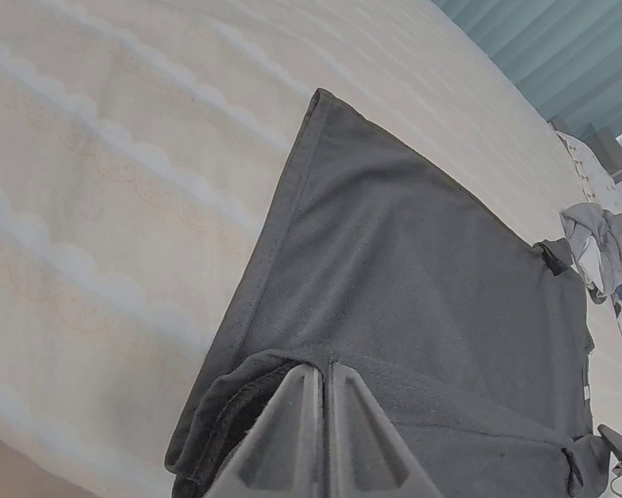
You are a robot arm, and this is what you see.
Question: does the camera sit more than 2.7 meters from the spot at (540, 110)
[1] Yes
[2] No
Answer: 2

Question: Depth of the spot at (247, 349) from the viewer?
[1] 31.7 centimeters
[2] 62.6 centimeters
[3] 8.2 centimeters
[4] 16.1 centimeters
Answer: 4

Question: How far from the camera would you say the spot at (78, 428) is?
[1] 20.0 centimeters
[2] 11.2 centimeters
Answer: 2

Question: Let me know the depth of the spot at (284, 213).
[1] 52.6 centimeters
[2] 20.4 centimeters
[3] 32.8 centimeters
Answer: 2

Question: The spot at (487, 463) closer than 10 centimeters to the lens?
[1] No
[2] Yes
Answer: 1

